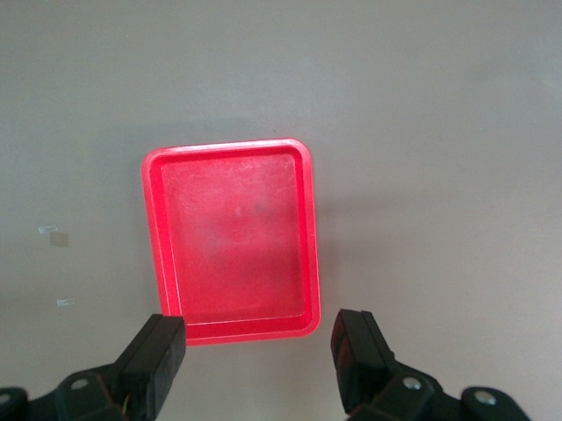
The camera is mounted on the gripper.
Operator: What's the depth of point (484, 266) in this frame? Tell me briefly.
Robot: That's 59.7 cm.
Operator: What's the depth of the red tray located at (302, 175) in this frame? Tell me briefly.
Robot: That's 54.0 cm.
Operator: What's the depth of point (389, 65) in this frame? Tell me briefly.
Robot: That's 53.4 cm.
Operator: What's the depth of point (334, 193) in this frame? Tell me briefly.
Robot: That's 56.8 cm.
Operator: What's the depth of point (241, 310) in this frame? Tell me briefly.
Robot: That's 59.9 cm.
Operator: What's the depth of point (505, 248) in this frame? Tell me briefly.
Robot: That's 59.2 cm.
Operator: How far does point (23, 332) lie from the point of view of this shot? Tell me briefly.
Robot: The camera is 59.7 cm from point (23, 332).
